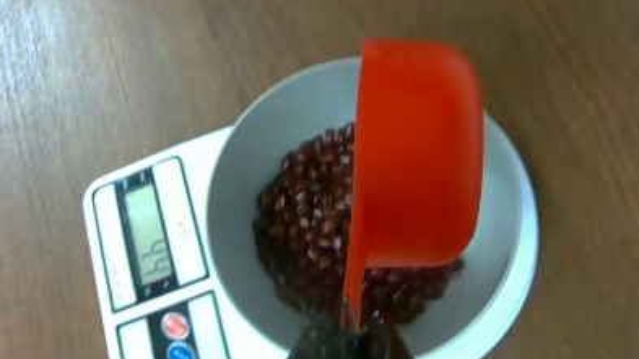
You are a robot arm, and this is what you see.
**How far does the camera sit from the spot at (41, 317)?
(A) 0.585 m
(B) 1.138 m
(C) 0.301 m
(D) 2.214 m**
(C)

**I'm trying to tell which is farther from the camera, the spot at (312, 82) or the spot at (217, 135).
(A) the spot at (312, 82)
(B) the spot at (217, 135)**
(B)

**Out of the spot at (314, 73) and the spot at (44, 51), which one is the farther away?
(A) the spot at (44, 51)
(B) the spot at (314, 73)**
(A)

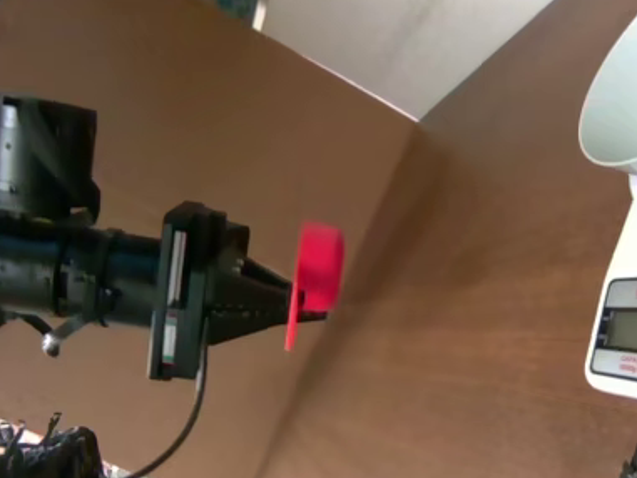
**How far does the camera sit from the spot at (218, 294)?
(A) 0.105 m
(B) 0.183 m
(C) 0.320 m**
(C)

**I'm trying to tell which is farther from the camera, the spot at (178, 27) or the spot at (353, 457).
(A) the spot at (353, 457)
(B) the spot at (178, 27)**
(B)

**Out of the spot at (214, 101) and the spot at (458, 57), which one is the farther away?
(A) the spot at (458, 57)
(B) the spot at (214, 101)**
(B)

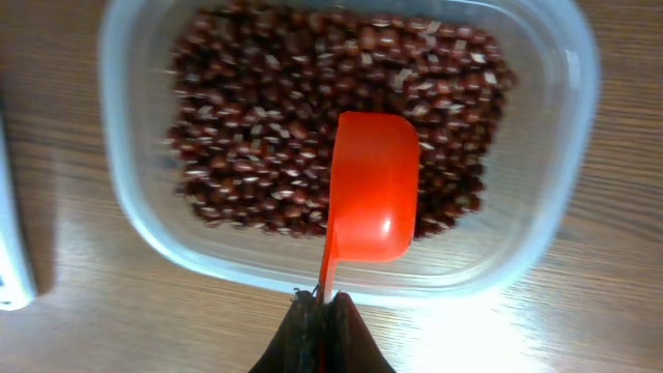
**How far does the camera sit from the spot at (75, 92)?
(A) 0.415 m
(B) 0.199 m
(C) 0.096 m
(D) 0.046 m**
(B)

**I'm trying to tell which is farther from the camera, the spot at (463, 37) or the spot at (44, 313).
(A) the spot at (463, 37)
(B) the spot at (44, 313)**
(B)

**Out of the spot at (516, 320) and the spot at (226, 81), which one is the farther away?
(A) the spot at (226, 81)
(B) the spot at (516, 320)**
(B)

